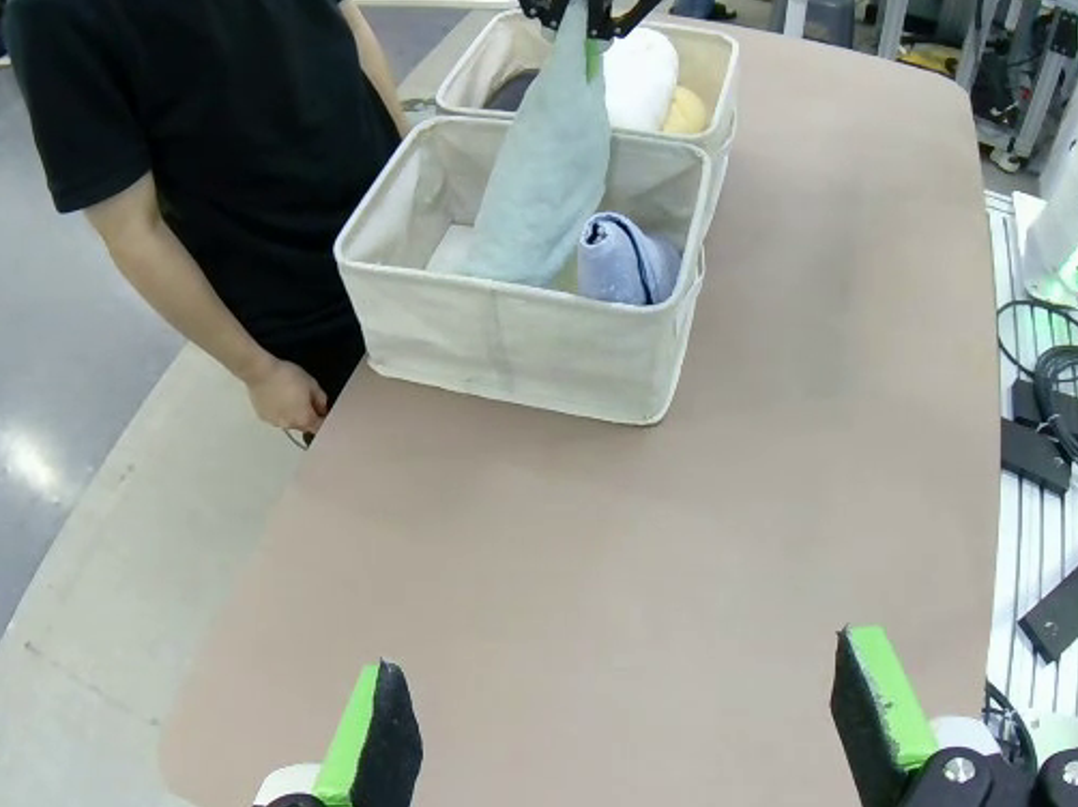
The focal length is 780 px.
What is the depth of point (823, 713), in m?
0.520
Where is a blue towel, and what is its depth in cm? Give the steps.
Pixel: (625, 267)
Edges: (618, 302), (637, 227)
Size in pixels = √((637 − 618)² + (302 − 227)²) = 77 px
Physical size ≈ 5.9 cm
Depth = focal length × physical size / size in pixels = 780 × 5.9 / 77 = 59.8 cm
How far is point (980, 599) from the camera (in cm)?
55.6
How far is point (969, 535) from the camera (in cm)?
58.7
